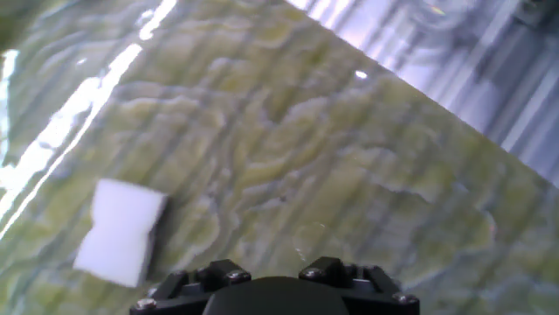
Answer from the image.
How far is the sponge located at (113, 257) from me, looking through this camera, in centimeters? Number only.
41.4

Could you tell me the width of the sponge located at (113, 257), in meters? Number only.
0.064

